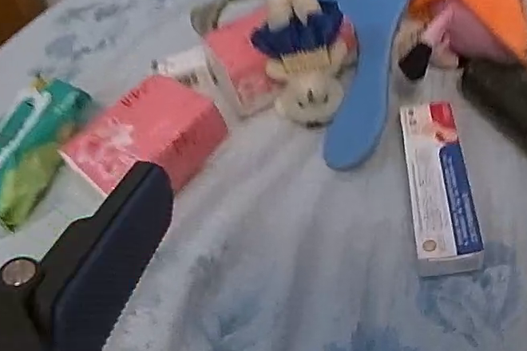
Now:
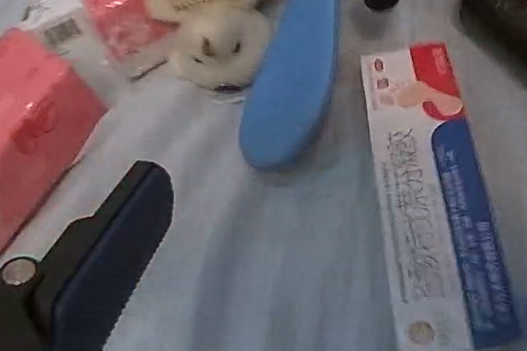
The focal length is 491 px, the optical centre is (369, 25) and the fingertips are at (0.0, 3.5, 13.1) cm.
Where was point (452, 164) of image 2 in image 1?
[450, 165]
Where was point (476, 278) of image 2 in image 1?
[460, 220]
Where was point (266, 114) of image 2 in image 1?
[342, 137]
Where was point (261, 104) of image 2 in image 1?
[338, 132]
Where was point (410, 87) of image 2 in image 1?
[428, 125]
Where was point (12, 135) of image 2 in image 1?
[172, 142]
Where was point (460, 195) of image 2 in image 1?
[453, 180]
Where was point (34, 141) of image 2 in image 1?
[185, 148]
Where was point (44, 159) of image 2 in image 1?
[187, 161]
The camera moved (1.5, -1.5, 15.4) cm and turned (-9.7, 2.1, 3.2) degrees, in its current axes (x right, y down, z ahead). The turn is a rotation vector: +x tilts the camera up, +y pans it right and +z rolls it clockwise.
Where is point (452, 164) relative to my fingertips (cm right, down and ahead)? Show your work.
In image 1: (450, 165)
Lens distortion: small
With the camera's turn undone = (450, 165) rotated by (9.7, -2.1, -3.2) degrees = (434, 74)
Parallax in y = 74 - 164 = -90 px
Pixels from centre = 74 - 25 = 49 px
Depth = (focal length × move down - pixels from centre × move ahead) / parallax = (491 × (-1.5) - 49 × 15.4) / (-90) = (-736.5 - 754.6) / (-90) = -1491.1 / (-90) = 16.6 cm
Right of the camera ≈ 2.9 cm
Down from the camera ≈ 4.9 cm
From the fingertips = (right, down, depth) - fingertips = (2.9, 4.9, 16.6) - (0.0, 3.5, 13.1) = (2.9, 1.4, 3.5) cm
Between the fingers? no
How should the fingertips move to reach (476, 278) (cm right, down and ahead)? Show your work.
In image 1: (460, 220)
Lens distortion: large, but it has little effect on this depth
With the camera's turn undone = (460, 220) rotated by (9.7, -2.1, -3.2) degrees = (445, 124)
Parallax in y = 124 - 278 = -154 px
Pixels from centre = 124 - 25 = 99 px
Depth = (focal length × move down - pixels from centre × move ahead) / parallax = (491 × (-1.5) - 99 × 15.4) / (-154) = (-736.5 - 1524.6) / (-154) = -2261.1 / (-154) = 14.7 cm
Right of the camera ≈ 3.6 cm
Down from the camera ≈ 8.5 cm
From the fingertips = (right, down, depth) - fingertips = (3.6, 8.5, 14.7) - (0.0, 3.5, 13.1) = (3.6, 5.0, 1.6) cm
Between the fingers? no
